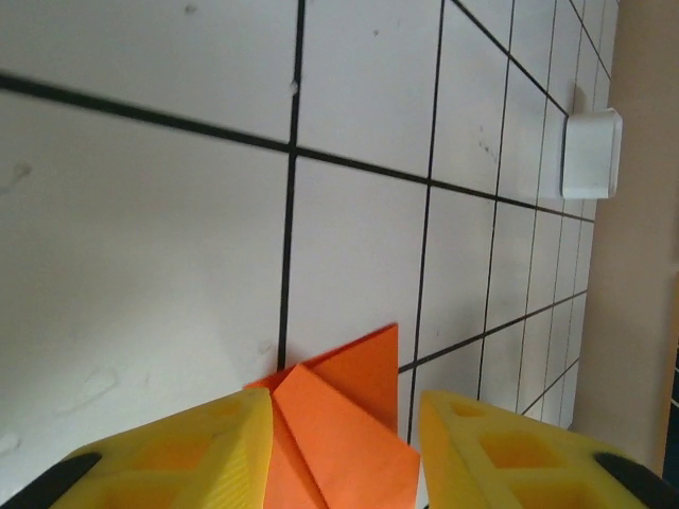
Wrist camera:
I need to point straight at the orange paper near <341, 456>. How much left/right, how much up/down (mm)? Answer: left: 0 millimeters / down: 88 millimeters
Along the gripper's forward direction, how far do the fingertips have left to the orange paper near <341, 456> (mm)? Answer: 57 millimeters
